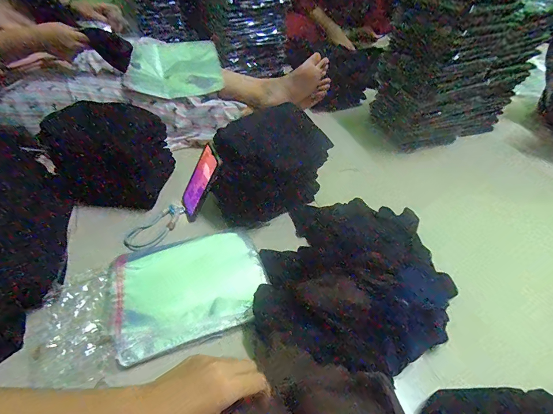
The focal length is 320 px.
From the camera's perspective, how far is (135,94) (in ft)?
2.653

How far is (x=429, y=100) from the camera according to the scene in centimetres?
90.1

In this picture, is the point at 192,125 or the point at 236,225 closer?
the point at 236,225

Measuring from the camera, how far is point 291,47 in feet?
3.370

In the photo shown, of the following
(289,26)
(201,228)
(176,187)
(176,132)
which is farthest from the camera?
(289,26)

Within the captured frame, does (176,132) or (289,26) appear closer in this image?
(176,132)

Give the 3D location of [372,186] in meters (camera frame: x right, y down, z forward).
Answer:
(0.307, -0.065, 1.065)

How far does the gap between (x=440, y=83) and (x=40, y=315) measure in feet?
3.328

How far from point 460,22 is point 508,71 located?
19.1 centimetres

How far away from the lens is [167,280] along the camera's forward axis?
581mm

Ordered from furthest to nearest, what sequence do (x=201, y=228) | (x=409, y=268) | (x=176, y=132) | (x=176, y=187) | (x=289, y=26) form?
(x=289, y=26)
(x=176, y=132)
(x=176, y=187)
(x=201, y=228)
(x=409, y=268)

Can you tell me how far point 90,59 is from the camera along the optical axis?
2.698 feet

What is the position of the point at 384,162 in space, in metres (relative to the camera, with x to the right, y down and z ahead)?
(0.335, -0.139, 1.032)

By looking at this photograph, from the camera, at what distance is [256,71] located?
3.462 feet

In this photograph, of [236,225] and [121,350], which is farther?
[236,225]

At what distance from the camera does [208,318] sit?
0.540 meters

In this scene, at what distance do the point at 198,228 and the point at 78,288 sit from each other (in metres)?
0.246

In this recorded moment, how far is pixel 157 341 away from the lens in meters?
0.507

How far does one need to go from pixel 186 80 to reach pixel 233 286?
1.893 feet

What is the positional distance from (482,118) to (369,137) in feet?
0.971

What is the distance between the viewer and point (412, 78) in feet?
2.949

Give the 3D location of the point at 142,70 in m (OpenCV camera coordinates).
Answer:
(-0.361, -0.364, 0.836)

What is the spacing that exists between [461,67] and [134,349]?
0.936 meters
